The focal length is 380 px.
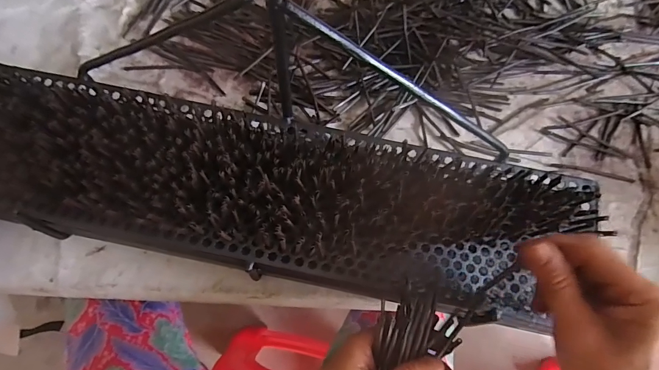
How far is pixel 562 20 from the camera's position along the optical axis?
20.48 inches

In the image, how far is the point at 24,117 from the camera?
32.1cm

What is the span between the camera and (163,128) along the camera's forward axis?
1.074ft

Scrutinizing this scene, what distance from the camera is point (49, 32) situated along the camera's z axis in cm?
49.3

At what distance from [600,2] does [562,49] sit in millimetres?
108

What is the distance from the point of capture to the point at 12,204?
32.0 cm

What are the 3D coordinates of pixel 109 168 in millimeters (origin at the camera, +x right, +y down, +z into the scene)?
(-184, -13, 309)

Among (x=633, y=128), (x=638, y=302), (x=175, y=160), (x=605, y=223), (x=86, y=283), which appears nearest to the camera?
(x=638, y=302)

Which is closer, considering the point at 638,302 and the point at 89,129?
the point at 638,302

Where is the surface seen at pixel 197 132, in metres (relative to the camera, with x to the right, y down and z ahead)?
(-0.116, -0.045, 0.328)

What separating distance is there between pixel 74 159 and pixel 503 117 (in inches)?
18.26

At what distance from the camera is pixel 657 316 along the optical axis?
0.687ft

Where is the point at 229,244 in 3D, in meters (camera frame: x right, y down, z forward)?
(-0.087, 0.052, 0.322)

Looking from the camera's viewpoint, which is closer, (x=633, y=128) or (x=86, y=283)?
(x=86, y=283)

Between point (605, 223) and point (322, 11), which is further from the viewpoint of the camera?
point (322, 11)

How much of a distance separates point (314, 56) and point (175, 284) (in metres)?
0.32

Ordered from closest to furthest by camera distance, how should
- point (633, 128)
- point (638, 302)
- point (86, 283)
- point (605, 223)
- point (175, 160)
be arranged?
point (638, 302) < point (175, 160) < point (86, 283) < point (605, 223) < point (633, 128)

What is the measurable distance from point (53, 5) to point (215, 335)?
742 mm

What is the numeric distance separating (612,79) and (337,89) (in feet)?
1.17

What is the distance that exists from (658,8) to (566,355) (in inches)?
22.12

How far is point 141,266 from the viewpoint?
38.8cm

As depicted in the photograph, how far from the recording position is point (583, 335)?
221mm

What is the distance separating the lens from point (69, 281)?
37.8 cm
